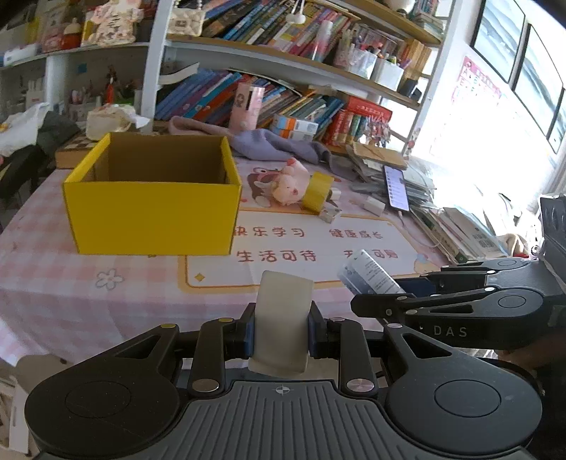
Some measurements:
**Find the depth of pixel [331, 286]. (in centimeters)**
Approximately 40.1 centimeters.

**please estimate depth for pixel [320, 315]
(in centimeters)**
It's roughly 11.9 centimeters from the lens.

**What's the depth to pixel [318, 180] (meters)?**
I'd estimate 0.526 meters.

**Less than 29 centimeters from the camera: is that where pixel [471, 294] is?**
yes

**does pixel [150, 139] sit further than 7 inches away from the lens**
yes

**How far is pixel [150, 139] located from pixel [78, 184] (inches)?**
Close to 8.5 inches.

